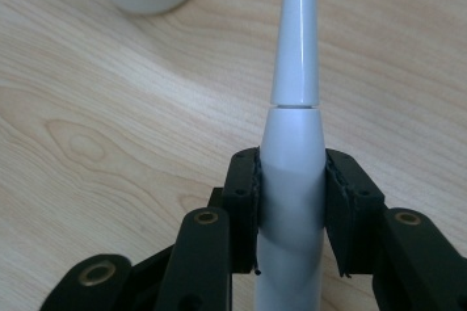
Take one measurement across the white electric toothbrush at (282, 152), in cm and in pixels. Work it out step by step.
Physical size ≈ 2.1 cm
Edges: (260, 152), (324, 154)
Apparent size = √((324 - 260)² + (154 - 152)²) = 64 px
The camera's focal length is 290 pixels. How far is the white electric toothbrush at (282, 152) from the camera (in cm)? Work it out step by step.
Depth = focal length × physical size / apparent size = 290 × 2.1 / 64 = 9.5 cm
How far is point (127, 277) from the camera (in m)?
0.057
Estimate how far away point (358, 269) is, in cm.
7.9
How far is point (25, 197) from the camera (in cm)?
16.8
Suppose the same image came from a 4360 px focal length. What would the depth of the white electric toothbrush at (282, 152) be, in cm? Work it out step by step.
Depth = focal length × physical size / apparent size = 4360 × 2.1 / 64 = 143.1 cm
